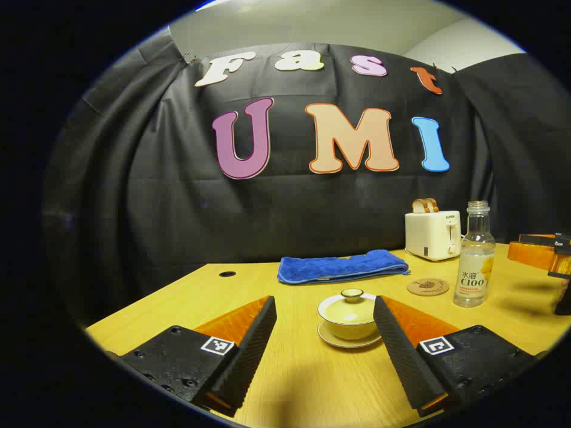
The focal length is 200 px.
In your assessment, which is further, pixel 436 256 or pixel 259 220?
pixel 259 220

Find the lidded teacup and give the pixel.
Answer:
[349,319]

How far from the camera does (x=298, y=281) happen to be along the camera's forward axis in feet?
1.390

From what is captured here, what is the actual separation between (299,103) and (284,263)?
0.668 metres

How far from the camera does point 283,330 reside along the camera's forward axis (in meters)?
0.234

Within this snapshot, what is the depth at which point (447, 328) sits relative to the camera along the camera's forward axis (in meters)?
0.060

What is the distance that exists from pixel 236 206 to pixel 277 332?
0.527 meters

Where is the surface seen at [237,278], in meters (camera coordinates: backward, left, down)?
(-0.514, 0.144, 0.205)

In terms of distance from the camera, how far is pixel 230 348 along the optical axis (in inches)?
2.62

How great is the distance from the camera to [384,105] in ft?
1.991

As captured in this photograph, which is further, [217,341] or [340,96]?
[340,96]

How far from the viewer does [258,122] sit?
639 mm

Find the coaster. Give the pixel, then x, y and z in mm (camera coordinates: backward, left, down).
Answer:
[429, 287], at (-269, -269, 164)

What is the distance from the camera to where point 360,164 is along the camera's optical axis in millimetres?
624

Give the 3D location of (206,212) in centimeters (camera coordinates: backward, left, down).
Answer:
(-68.7, 29.8, -0.6)

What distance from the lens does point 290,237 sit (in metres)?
0.660

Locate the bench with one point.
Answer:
(312, 381)

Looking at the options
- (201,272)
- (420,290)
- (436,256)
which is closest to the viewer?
(420,290)

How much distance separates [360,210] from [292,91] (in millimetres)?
620

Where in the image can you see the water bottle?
(474, 262)

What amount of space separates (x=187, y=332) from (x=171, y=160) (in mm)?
778
